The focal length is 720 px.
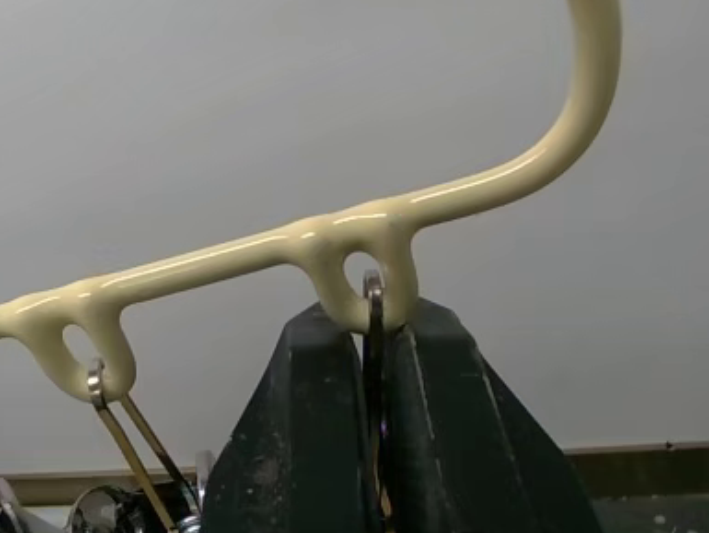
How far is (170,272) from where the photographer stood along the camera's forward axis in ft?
0.329

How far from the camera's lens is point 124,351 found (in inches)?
4.15

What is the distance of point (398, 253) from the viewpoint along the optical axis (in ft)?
0.296

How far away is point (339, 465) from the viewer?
0.066 m

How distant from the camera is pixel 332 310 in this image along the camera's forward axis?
9.1 centimetres

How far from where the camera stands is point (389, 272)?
0.296 feet

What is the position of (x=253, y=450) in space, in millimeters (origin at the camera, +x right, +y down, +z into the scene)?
(-10, 18, 69)

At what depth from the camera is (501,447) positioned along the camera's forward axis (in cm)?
6.9

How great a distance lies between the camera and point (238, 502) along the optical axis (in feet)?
0.211

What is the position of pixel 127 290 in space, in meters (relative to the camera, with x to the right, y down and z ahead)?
(-0.032, 0.003, 0.100)

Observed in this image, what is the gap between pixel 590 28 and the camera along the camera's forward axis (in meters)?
0.073

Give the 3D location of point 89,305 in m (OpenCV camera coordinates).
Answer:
(-0.037, 0.005, 0.099)
